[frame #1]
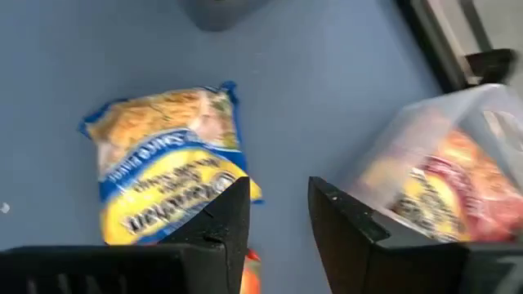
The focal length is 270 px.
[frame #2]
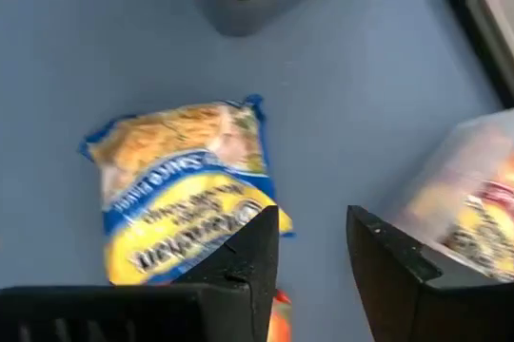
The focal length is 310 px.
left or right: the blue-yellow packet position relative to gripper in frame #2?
left
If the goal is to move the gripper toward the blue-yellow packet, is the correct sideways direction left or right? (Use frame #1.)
left
